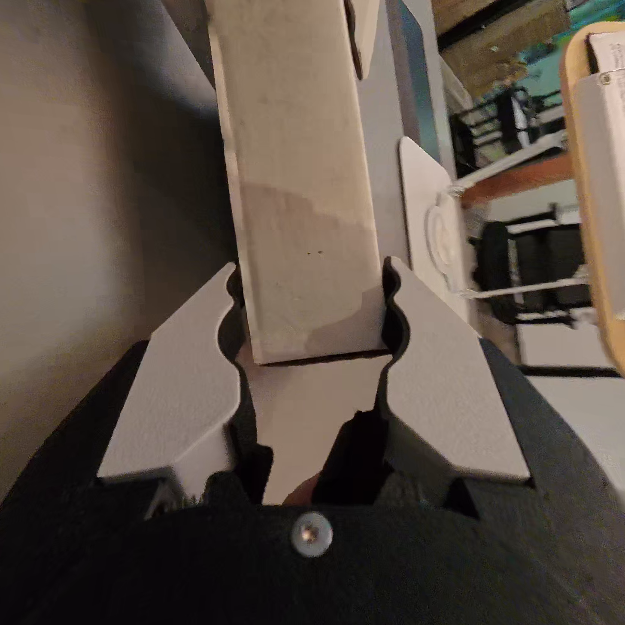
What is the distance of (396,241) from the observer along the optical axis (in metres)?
0.352

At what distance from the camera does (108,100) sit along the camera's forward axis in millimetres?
149

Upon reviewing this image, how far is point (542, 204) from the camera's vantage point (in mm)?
3449

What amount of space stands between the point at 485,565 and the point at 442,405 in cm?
3.0

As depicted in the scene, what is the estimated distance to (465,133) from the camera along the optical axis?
195.8 centimetres

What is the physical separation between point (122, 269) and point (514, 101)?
80.04 inches

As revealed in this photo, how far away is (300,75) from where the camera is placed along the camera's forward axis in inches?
4.68

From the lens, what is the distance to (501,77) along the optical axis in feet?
11.466

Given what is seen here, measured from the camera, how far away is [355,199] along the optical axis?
119 mm

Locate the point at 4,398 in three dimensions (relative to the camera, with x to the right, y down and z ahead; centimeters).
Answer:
(-10.2, 2.8, 11.8)

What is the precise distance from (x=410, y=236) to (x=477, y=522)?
345 mm

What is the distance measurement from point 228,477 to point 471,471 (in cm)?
4.3

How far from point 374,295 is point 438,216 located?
343 millimetres

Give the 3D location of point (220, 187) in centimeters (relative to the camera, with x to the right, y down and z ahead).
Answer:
(-5.1, -7.1, 19.1)

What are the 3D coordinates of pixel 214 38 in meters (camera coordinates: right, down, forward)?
(-0.036, -0.102, 0.123)

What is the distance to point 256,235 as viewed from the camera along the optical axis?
0.404 feet

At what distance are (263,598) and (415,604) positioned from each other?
19 mm

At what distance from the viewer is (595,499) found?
0.059 metres
